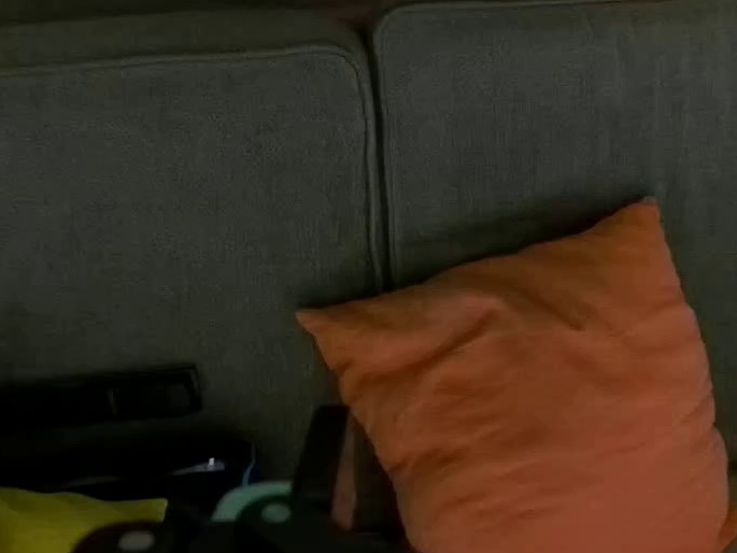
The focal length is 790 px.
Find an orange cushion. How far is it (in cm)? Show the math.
Location: (522, 369)
Edge pixels: (392, 482), (709, 380)
Size in the image = sqrt((709 - 392)**2 + (482 - 380)**2) = 333 px
Actual size ~ 35.9 cm
Depth = focal length * actual size / size in the image = 790 * 35.9 / 333 = 85.2 cm
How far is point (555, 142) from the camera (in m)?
0.813
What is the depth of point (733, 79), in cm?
83.0
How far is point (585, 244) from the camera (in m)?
0.815
